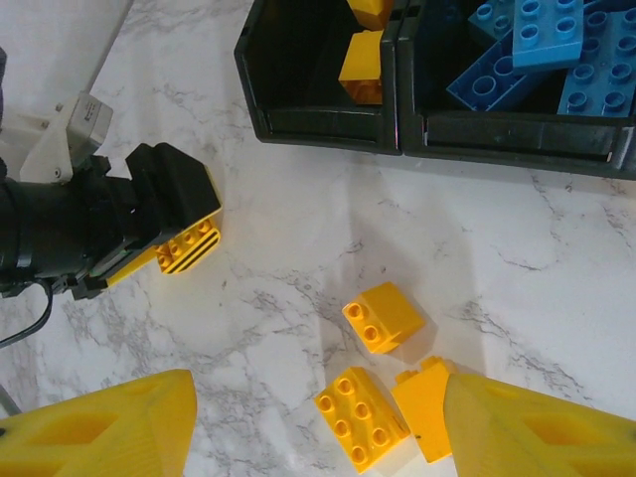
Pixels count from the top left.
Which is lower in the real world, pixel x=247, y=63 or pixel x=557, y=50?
Pixel x=557, y=50 is lower.
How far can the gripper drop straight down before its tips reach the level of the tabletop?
I'd estimate 15.3 centimeters.
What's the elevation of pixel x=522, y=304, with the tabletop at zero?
Its height is 0.0 centimeters.
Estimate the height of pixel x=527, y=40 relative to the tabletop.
It's 5.1 centimeters up.
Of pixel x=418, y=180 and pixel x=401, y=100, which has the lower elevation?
Pixel x=418, y=180 is lower.
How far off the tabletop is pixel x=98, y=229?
Its height is 11.1 centimeters.
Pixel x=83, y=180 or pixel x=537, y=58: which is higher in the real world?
Pixel x=83, y=180 is higher.
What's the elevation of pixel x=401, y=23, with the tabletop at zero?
It's 8.0 centimeters up.
